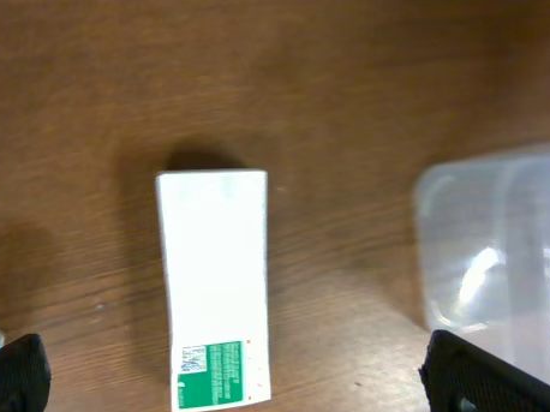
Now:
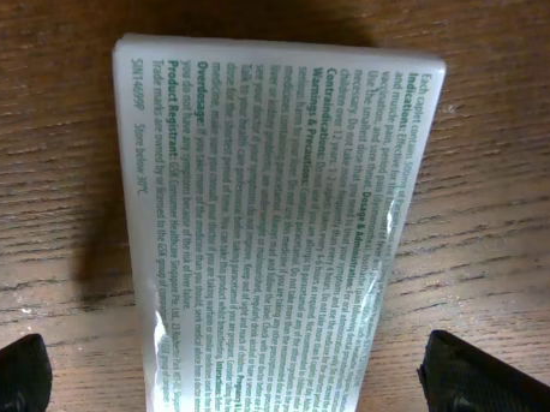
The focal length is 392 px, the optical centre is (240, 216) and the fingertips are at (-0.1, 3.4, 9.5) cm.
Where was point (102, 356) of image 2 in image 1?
[138, 332]
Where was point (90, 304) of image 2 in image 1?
[131, 299]
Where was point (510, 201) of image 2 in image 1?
[320, 224]
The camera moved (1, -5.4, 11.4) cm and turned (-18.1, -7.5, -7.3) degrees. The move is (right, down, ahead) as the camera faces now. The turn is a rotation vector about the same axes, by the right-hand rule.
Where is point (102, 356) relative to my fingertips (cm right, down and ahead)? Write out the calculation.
In image 1: (138, 332)
Lens distortion: small
Without the rotation = (138, 332) rotated by (18.1, 7.5, 7.3) degrees = (189, 194)
Disparity in y = 194 − 356 = -162 px
Pixels from centre = 194 − 216 = -22 px
Depth = (focal length × move down − pixels from centre × move ahead) / disparity = (392 × (-5.4) − (-22) × 11.4) / (-162) = (-2116.8 − (-250.8)) / (-162) = -1866 / (-162) = 11.5 cm
Right of the camera = (x − centre x) × depth / focal length = (102 − 240) × 11.5 / 392 = -4.0 cm
Down from the camera = (y − centre y) × depth / focal length = (356 − 216) × 11.5 / 392 = 4.1 cm
Offset = (right, down, depth) − fingertips = (-4.0, 4.1, 11.5) − (-0.1, 3.4, 9.5) = (-3.9, 0.7, 2.0) cm
Would the fingertips close on that exact spot? maybe
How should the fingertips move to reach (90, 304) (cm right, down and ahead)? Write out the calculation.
In image 1: (131, 299)
Lens distortion: small
Without the rotation = (131, 299) rotated by (18.1, 7.5, 7.3) degrees = (184, 163)
Disparity in y = 163 − 304 = -141 px
Pixels from centre = 163 − 216 = -53 px
Depth = (focal length × move down − pixels from centre × move ahead) / disparity = (392 × (-5.4) − (-53) × 11.4) / (-141) = (-2116.8 − (-604.2)) / (-141) = -1512.6 / (-141) = 10.7 cm
Right of the camera = (x − centre x) × depth / focal length = (90 − 240) × 10.7 / 392 = -4.1 cm
Down from the camera = (y − centre y) × depth / focal length = (304 − 216) × 10.7 / 392 = 2.4 cm
Offset = (right, down, depth) − fingertips = (-4.1, 2.4, 10.7) − (-0.1, 3.4, 9.5) = (-4.0, -1.0, 1.2) cm
Would the fingertips close on that exact spot? no
